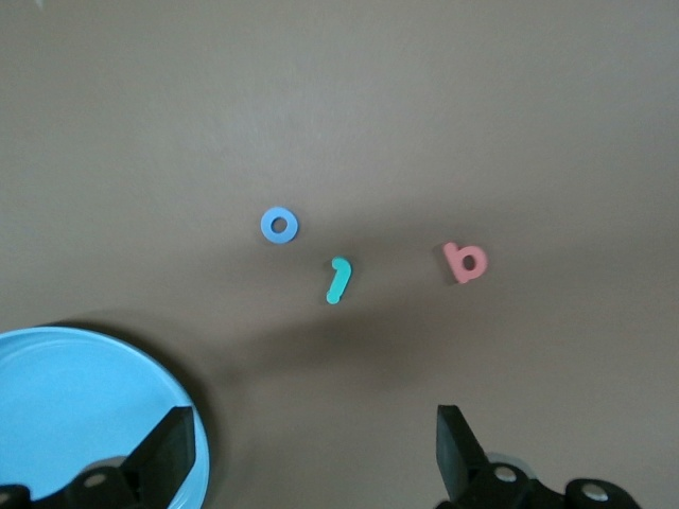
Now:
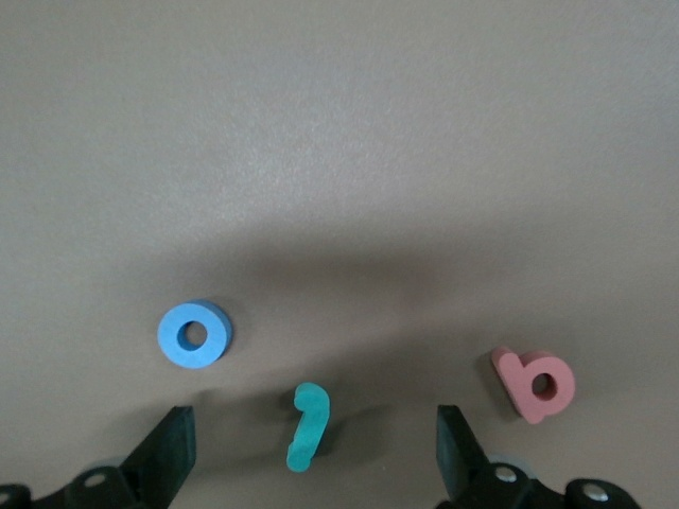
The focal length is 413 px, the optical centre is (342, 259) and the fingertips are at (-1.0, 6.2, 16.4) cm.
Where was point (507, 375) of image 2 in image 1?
[449, 255]
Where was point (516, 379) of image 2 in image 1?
[454, 258]
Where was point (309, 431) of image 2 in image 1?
[339, 281]
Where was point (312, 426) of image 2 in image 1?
[341, 279]
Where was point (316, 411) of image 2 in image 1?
[343, 271]
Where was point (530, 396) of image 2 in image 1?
[461, 268]
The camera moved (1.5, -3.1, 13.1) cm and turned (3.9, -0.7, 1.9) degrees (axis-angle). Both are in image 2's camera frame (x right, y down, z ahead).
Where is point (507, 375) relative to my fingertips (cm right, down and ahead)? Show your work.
Same point in image 1: (449, 255)
Lens distortion: small
Corrected for the turn = (449, 255) rotated by (-3.9, 0.7, -1.9) degrees = (455, 280)
Shift in y = 280 − 375 = -95 px
Pixels from centre = 280 − 259 = 21 px
Depth = (focal length × move down − pixels from centre × move ahead) ÷ shift = (413 × (-3.1) − 21 × 13.1) ÷ (-95) = (-1280.3 − 275.1) ÷ (-95) = -1555.4 ÷ (-95) = 16.4 cm
Right of the camera = (x − centre x) × depth ÷ focal length = (507 − 342) × 16.4 ÷ 413 = 6.6 cm
Down from the camera = (y − centre y) × depth ÷ focal length = (375 − 259) × 16.4 ÷ 413 = 4.6 cm
From the fingertips = (right, down, depth) − fingertips = (6.6, 4.6, 16.4) − (-1.0, 6.2, 16.4) = (7.6, -1.6, 0.0) cm
Between the fingers? no
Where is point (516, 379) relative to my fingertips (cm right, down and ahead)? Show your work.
Same point in image 1: (454, 258)
Lens distortion: small
Corrected for the turn = (454, 258) rotated by (-3.9, 0.7, -1.9) degrees = (460, 282)
Shift in y = 282 − 379 = -97 px
Pixels from centre = 282 − 259 = 23 px
Depth = (focal length × move down − pixels from centre × move ahead) ÷ shift = (413 × (-3.1) − 23 × 13.1) ÷ (-97) = (-1280.3 − 301.3) ÷ (-97) = -1581.6 ÷ (-97) = 16.3 cm
Right of the camera = (x − centre x) × depth ÷ focal length = (516 − 342) × 16.3 ÷ 413 = 6.9 cm
Down from the camera = (y − centre y) × depth ÷ focal length = (379 − 259) × 16.3 ÷ 413 = 4.7 cm
From the fingertips = (right, down, depth) − fingertips = (6.9, 4.7, 16.3) − (-1.0, 6.2, 16.4) = (7.9, -1.5, -0.1) cm
Between the fingers? no
